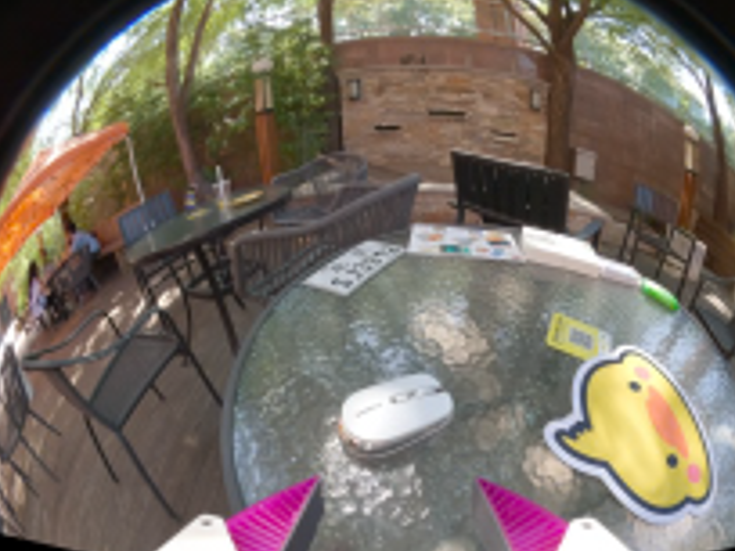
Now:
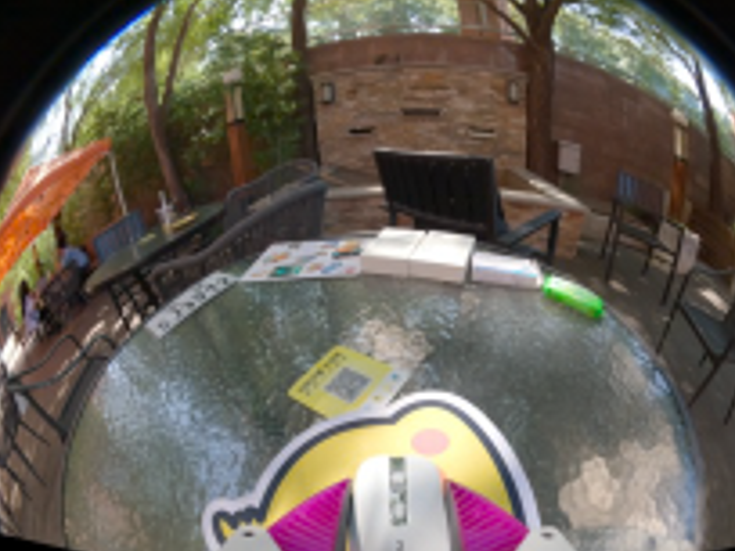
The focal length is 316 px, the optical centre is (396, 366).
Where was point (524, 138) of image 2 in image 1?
[543, 144]
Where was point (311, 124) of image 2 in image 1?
[337, 119]
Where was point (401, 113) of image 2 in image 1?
[427, 113]
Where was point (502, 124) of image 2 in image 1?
[524, 129]
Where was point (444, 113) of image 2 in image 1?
[469, 116]
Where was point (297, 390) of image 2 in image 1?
[551, 340]
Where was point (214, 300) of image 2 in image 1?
[391, 265]
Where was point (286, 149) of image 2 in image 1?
[313, 142]
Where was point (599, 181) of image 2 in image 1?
[612, 189]
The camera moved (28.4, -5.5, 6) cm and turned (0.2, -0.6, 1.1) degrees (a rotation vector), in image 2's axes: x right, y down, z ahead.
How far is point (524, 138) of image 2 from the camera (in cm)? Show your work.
In image 1: (543, 144)
Lens distortion: too large to triangulate
Estimated depth ≈ 287.7 cm
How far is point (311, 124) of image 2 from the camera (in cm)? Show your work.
In image 1: (337, 119)
Lens distortion: too large to triangulate
Estimated depth ≈ 289.8 cm
